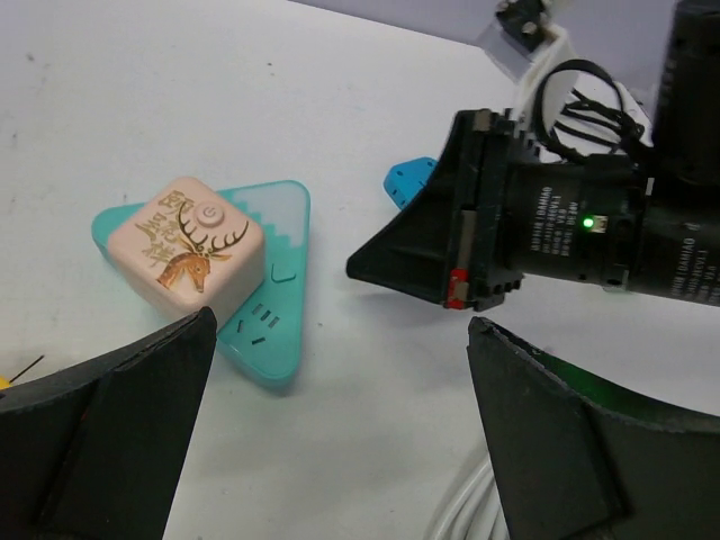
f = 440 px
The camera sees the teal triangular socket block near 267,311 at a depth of 10.3 in.
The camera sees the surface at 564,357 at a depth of 14.5 in.
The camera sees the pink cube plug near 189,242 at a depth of 8.1 in.
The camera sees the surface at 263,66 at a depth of 17.2 in.
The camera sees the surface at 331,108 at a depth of 17.2 in.
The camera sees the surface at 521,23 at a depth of 8.4 in.
